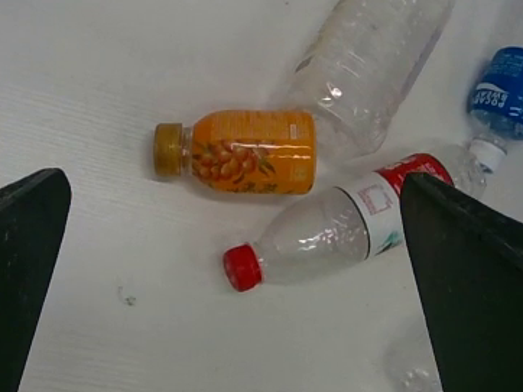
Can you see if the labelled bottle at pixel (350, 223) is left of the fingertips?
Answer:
Nope.
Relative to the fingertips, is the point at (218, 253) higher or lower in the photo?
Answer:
Lower.
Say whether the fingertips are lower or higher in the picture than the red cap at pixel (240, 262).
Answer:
Higher.
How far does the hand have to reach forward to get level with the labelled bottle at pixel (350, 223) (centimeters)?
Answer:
About 12.3 centimeters.
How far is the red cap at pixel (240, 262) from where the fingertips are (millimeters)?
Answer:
About 269 millimeters.
